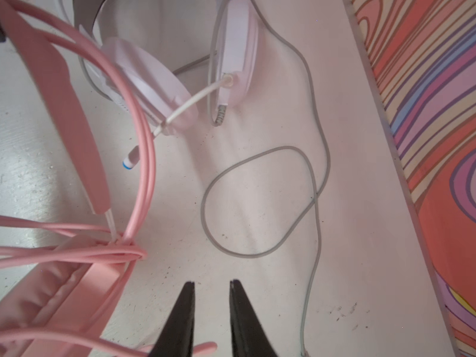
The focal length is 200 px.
fingertip-to-pink headset at column 50, row 317 distance (millimetres):
78
